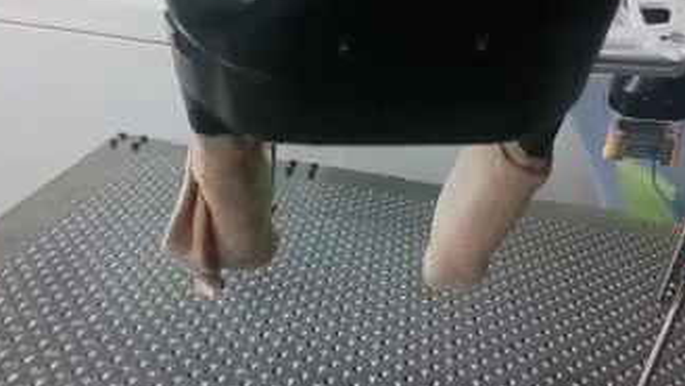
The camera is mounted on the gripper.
Query: What distance is pixel column 51, row 203 from the camera at? A rough figure will do.
Result: approx. 27in
Query: What distance is pixel column 525, row 257 from the camera at? A rough figure will do.
Result: approx. 28in
Query: What distance is pixel column 211, row 374 from the camera at? A rough figure will do.
Result: approx. 19in
Query: What distance is pixel column 126, row 288 from the camera at? A rough figure will do.
Result: approx. 22in
Query: What distance is pixel column 441, row 297 from the camera at? A rough figure will do.
Result: approx. 24in
Query: What distance is pixel column 335, row 188 from the camera at? A rough figure will do.
Result: approx. 32in
Query: How far into the scene is pixel column 92, row 21, counting from the camera? A rough figure will do.
Result: approx. 53in
